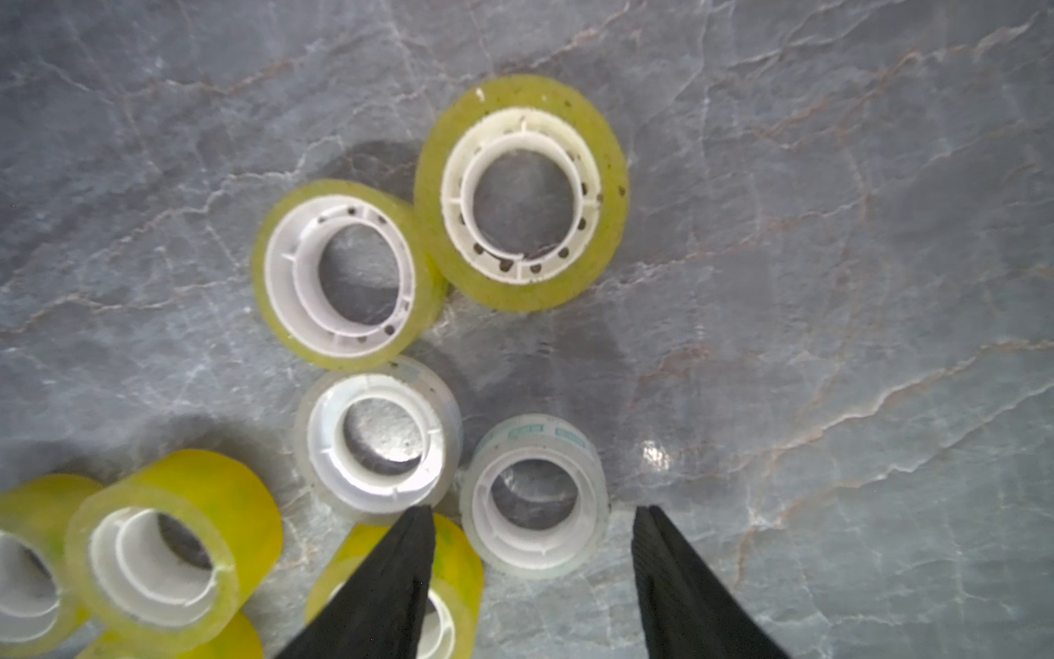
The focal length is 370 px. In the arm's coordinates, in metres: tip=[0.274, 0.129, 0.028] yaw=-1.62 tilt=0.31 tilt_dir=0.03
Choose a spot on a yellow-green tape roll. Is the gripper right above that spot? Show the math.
Yellow-green tape roll: at (517, 113)
Where the gripper would land: (532, 484)
Error right in the picture ≈ -0.004 m
Error up in the picture ≈ 0.094 m
Picture right, in the arm's axes = (cos(yaw), sin(yaw)) = (cos(-1.62), sin(-1.62)) = (-0.049, -0.999)
Picture up, in the arm's axes = (-sin(yaw), cos(yaw)) = (0.999, -0.049)
Move = error right * picture right + error up * picture up = -0.004 * (-0.049, -0.999) + 0.094 * (0.999, -0.049) = (0.094, -0.001) m
New position = tip + move = (0.274, 0.129) + (0.094, -0.001) = (0.368, 0.128) m
Distance to move = sqrt(0.094^2 + (-0.001)^2) = 0.094 m
Lined up (within 0.02 m)? 0.094 >= 0.02, so no
